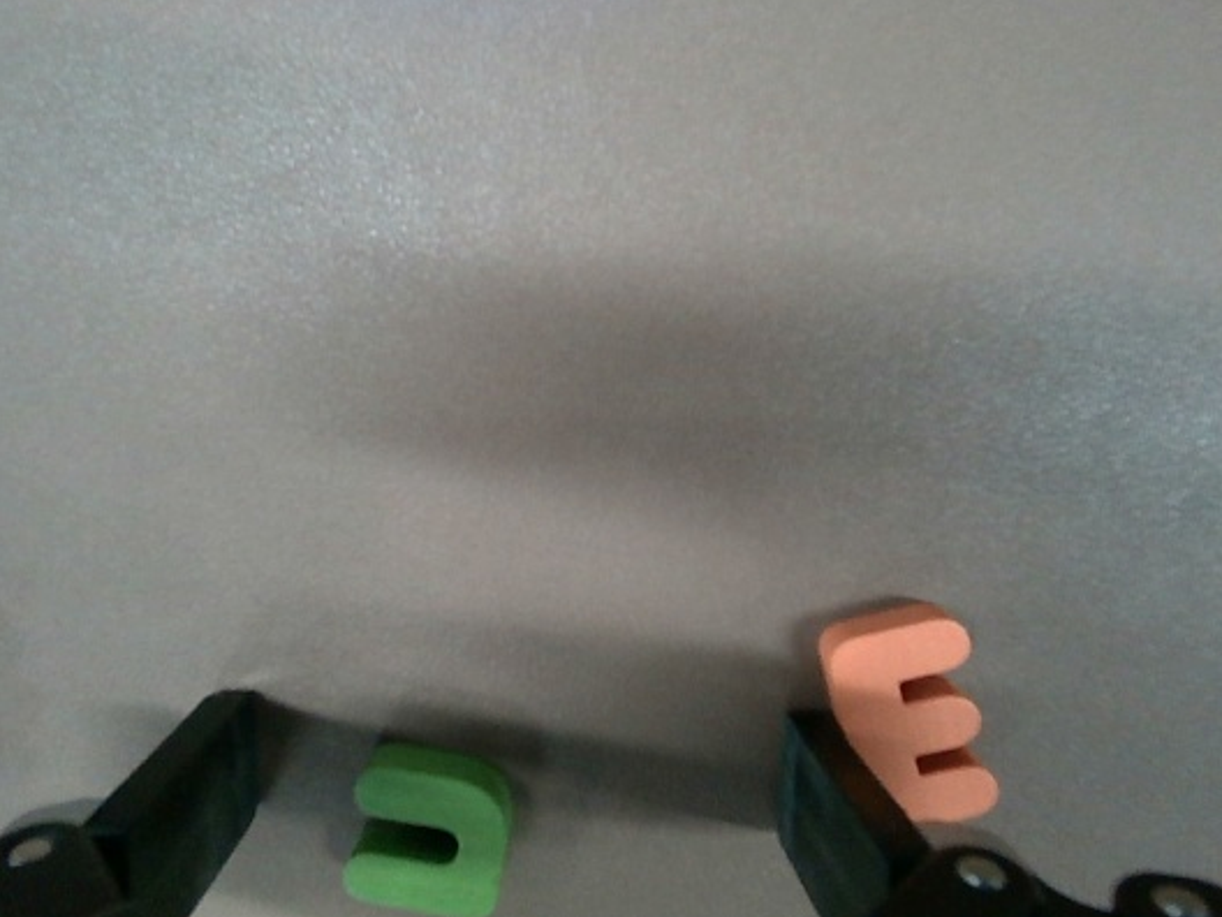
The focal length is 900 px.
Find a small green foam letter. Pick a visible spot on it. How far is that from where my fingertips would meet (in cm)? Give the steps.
Where the fingertips would meet: at (525, 745), depth ≈ 16.4 cm
Small green foam letter: at (431, 846), depth ≈ 14.0 cm
Forward = object depth − fingertip depth = 14.0 − 16.4 = -2.4 cm
Right of the fingertips ≈ -1.3 cm
Down from the fingertips ≈ 0.7 cm
Total distance = √(forward² + right² + down²) = √((-2.4)² + (-1.3)² + 0.7²) = 2.8 cm
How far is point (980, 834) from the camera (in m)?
0.140
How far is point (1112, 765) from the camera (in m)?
0.138
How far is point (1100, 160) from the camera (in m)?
0.126
